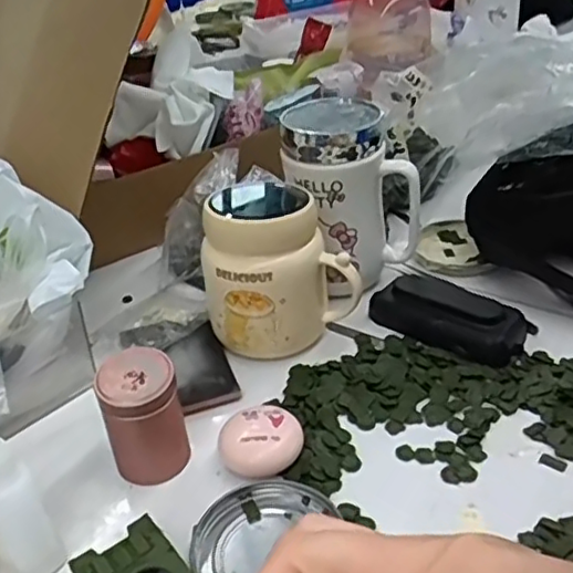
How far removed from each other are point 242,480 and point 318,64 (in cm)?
45.5

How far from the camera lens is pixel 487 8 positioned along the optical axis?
1.093 meters

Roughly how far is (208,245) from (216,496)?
16.3 cm

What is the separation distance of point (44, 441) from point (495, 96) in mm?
539

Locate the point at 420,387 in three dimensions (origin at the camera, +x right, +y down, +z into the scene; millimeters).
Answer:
(87, 66, 452)

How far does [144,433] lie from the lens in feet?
1.286

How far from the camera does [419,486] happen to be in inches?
15.54

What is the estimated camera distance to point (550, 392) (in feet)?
1.450

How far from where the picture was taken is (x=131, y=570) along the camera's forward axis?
1.108 feet

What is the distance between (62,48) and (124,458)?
313mm

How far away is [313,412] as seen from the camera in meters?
0.436

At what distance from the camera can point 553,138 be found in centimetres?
49.7

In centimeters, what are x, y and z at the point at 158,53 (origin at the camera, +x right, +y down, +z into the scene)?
(-11.5, -21.0, 62.0)

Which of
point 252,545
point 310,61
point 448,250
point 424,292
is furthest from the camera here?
point 310,61

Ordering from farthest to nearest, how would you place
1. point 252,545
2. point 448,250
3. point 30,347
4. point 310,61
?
point 310,61 → point 448,250 → point 30,347 → point 252,545

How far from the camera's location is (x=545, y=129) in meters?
0.497

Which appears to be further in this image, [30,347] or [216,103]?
[216,103]

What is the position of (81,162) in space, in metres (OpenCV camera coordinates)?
(-0.150, -0.091, 0.503)

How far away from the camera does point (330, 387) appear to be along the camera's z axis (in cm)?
45.3

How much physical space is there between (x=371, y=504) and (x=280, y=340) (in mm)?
134

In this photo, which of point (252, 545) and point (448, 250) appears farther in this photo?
point (448, 250)

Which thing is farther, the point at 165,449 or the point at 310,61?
the point at 310,61

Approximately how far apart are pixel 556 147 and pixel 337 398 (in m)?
0.240
